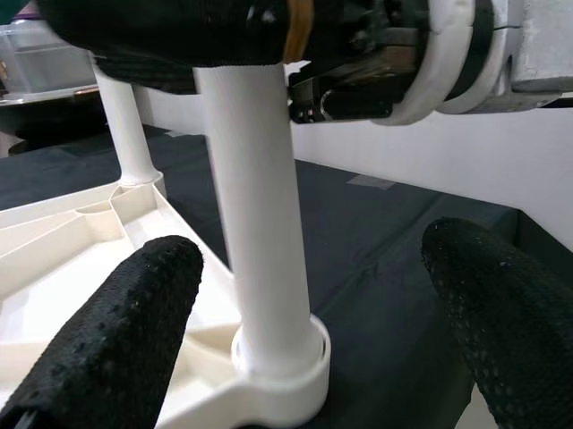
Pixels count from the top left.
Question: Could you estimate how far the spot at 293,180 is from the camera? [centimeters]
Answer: 16.2 cm, roughly.

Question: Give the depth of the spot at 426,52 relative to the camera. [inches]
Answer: About 4.3 in.

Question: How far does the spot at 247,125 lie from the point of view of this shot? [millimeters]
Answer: It's 139 mm away.

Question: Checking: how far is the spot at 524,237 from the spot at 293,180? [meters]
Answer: Best guess: 0.361 m.

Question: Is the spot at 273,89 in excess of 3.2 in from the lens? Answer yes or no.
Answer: Yes.

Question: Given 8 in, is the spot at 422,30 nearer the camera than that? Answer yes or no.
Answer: Yes.

